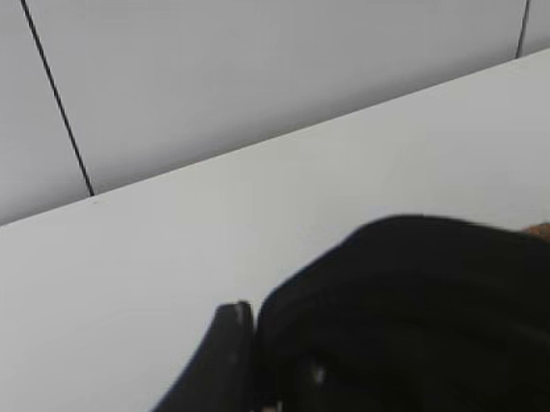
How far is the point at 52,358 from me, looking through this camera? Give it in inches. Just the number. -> 14.9
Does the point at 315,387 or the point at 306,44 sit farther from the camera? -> point at 306,44
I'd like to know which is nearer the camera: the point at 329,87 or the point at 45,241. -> point at 45,241
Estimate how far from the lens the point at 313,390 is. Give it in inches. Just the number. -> 3.5
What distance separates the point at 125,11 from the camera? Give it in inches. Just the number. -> 17.6
